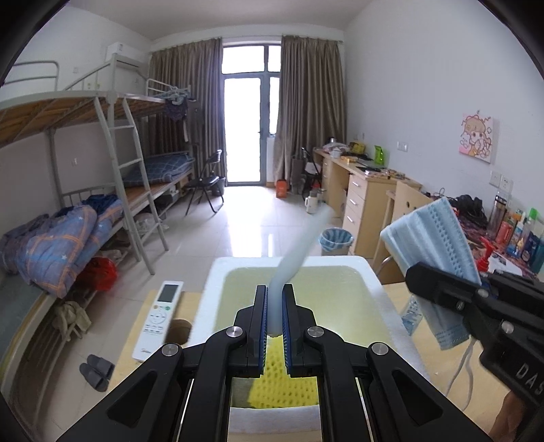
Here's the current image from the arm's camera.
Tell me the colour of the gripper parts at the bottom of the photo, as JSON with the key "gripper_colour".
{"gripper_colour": "black"}
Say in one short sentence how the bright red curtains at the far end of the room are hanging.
The curtains are grey-brown, not bright red, and they hang on either side of the glass door.
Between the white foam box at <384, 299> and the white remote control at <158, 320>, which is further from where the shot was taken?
The white remote control.
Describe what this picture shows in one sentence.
Black gripper parts reach into a bright room with bunk beds on the left, desks on the right, and a white box with something yellow in it in front.
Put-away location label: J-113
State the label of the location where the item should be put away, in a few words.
Location J-113
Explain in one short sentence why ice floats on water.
Ice floats because it is less dense than liquid water.
